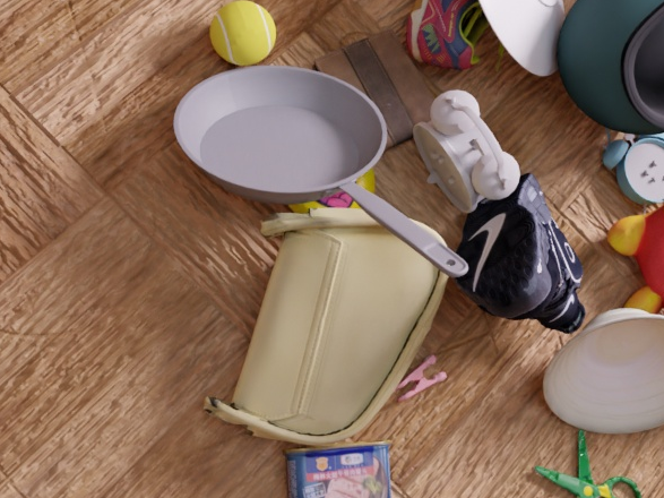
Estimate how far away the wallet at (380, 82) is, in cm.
110.2
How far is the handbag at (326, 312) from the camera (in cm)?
97.4
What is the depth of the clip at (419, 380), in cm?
103.1
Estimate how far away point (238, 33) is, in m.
1.018
